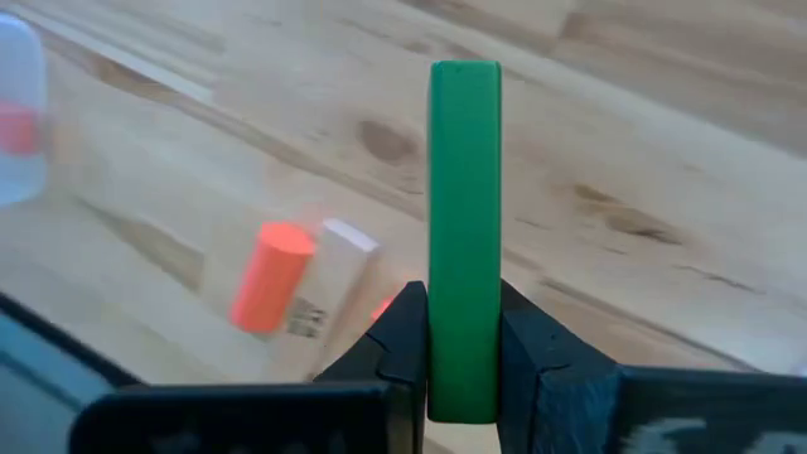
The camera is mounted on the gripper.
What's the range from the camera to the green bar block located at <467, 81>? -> The distance from the camera to the green bar block located at <467, 81> is 3.3 in.
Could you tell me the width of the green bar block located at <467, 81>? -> The real-world width of the green bar block located at <467, 81> is close to 0.6 in.
